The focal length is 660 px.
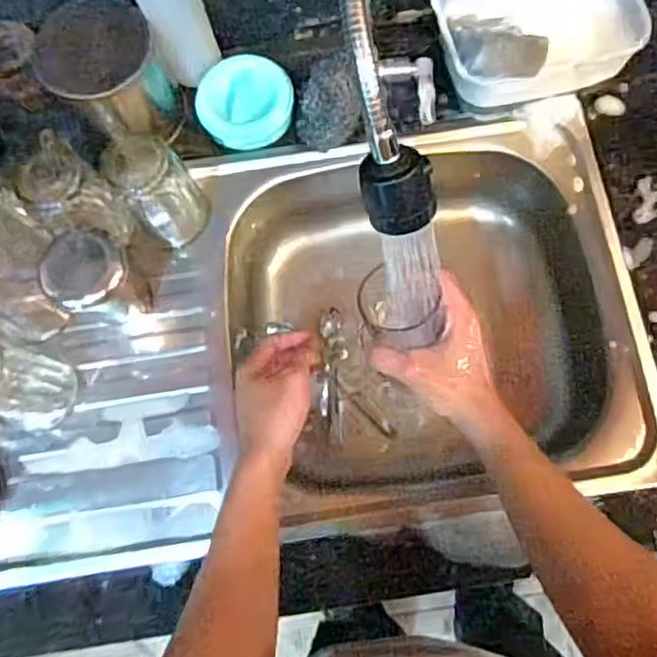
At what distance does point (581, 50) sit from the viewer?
0.751 m

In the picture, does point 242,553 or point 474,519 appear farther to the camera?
point 474,519

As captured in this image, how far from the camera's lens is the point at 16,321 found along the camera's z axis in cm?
66.8

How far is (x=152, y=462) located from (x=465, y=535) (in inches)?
11.70

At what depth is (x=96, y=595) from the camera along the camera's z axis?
626 mm

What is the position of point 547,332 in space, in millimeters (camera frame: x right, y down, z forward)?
(252, 4, 749)

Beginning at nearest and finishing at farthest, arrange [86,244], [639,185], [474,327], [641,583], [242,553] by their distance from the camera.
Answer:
1. [641,583]
2. [242,553]
3. [474,327]
4. [86,244]
5. [639,185]

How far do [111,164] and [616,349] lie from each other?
511mm

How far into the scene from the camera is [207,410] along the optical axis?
660 millimetres

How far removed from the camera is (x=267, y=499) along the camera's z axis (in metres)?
0.519

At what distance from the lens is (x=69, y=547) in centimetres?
64.7

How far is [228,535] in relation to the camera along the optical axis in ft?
1.635

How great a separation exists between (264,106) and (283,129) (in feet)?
0.104

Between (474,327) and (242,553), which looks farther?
(474,327)

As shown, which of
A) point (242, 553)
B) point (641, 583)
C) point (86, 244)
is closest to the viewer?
point (641, 583)

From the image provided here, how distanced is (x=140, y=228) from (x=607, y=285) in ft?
1.554

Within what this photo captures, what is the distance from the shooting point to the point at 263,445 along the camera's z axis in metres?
0.530

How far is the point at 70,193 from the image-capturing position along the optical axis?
0.617 meters

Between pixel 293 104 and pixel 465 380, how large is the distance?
367mm

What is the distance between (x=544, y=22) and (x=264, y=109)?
33.5cm

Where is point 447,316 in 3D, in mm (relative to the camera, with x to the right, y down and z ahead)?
(99, -11, 542)

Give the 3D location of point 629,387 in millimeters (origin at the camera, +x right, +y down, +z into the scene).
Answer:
(288, 55, 622)

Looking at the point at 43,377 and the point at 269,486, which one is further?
the point at 43,377
